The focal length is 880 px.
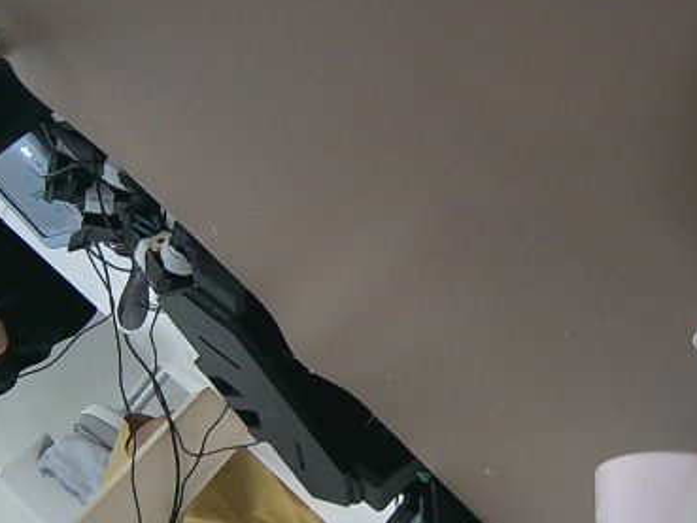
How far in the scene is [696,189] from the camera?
354 millimetres

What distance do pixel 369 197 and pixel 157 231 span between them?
43.2 centimetres

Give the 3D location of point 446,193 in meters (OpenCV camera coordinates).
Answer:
(0.052, -0.036, 0.462)

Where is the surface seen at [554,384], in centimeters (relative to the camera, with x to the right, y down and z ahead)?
(12.4, 7.4, 52.0)

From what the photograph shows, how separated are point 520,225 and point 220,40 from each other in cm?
19.6

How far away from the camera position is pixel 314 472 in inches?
31.50

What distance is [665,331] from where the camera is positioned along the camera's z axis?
0.424 meters

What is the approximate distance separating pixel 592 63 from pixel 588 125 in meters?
0.031

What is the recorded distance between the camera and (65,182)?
93.2 cm

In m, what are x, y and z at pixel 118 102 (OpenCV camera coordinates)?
(-0.155, -0.108, 0.622)

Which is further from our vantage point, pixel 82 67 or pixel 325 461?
pixel 325 461

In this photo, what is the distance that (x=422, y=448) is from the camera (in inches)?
27.59

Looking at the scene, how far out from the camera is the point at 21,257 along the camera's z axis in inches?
61.66

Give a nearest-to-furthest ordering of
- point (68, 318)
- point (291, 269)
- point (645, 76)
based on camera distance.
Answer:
1. point (645, 76)
2. point (291, 269)
3. point (68, 318)

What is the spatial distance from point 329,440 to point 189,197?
237 millimetres

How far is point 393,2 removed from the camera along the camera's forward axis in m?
0.394

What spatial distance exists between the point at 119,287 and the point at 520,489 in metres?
0.661

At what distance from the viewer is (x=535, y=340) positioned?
1.648 feet

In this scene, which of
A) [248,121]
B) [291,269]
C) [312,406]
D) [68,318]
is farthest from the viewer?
[68,318]

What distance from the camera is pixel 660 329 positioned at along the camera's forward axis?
42.5 centimetres

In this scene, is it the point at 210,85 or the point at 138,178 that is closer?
the point at 210,85

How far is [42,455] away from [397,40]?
6.606 ft

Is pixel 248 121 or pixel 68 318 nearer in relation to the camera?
pixel 248 121
